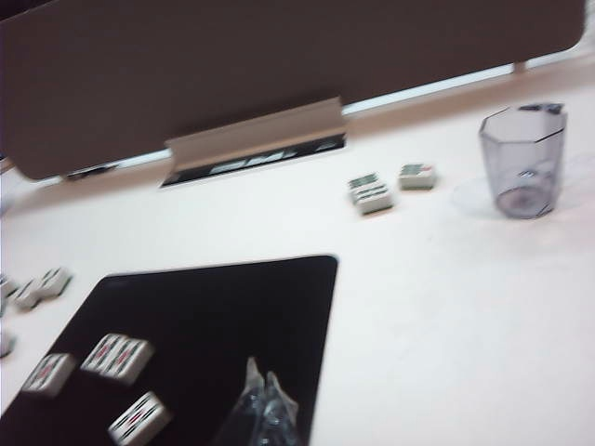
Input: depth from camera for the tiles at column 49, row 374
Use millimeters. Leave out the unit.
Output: 465
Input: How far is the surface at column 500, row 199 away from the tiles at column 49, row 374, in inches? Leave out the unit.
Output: 21
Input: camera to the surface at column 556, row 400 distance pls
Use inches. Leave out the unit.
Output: 12
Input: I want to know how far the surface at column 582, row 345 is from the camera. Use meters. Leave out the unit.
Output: 0.34
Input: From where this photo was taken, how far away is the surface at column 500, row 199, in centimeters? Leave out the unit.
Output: 47
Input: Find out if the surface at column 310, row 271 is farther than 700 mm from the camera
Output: No.
